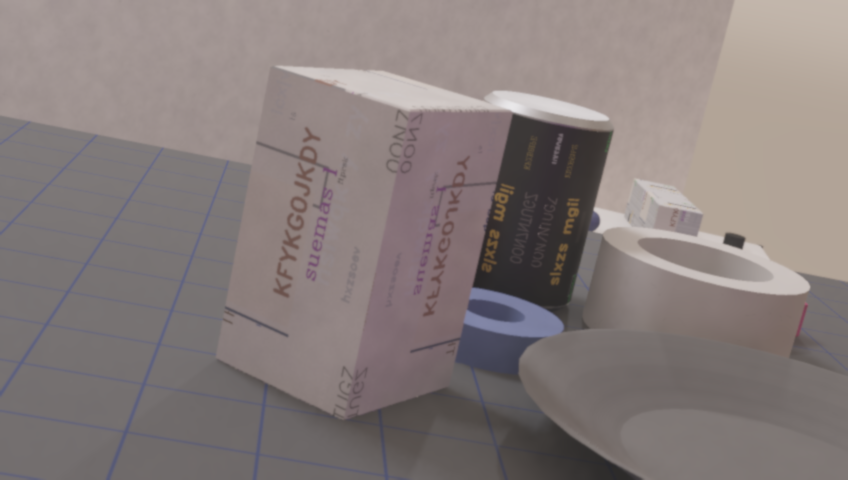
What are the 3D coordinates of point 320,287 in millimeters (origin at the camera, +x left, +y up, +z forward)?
(40, -19, 511)

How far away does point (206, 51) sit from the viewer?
14.465 feet

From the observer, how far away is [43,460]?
424 millimetres

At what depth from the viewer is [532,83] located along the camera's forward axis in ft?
17.769

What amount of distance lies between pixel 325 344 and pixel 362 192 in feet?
0.206

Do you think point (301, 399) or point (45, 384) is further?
point (301, 399)

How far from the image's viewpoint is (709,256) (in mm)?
756

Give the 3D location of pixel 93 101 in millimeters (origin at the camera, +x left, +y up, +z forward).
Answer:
(1065, 446, 4208)

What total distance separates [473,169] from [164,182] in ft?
1.146

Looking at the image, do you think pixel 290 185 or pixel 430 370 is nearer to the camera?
pixel 290 185

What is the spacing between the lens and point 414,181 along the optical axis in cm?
49.8

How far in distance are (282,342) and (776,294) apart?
28.0 cm

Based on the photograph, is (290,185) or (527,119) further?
(527,119)

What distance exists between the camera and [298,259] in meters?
0.516

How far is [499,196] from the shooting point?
0.703m

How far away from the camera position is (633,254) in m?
0.690

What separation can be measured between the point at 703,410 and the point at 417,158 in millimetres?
204
